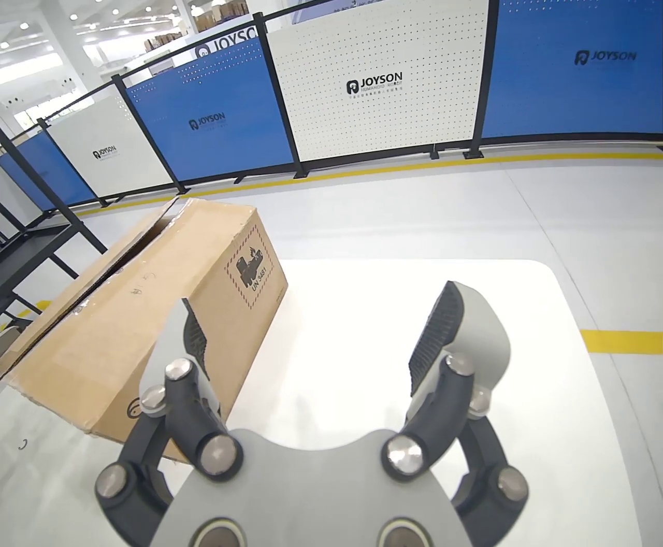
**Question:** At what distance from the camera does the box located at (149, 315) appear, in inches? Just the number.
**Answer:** 9.9

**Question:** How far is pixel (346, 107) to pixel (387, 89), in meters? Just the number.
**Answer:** 0.344

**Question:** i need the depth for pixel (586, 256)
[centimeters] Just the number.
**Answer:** 112.2

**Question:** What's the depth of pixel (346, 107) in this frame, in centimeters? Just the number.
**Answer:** 200.7

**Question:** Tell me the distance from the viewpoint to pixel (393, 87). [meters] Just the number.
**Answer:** 1.837

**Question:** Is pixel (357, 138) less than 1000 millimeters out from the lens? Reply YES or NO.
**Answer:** NO

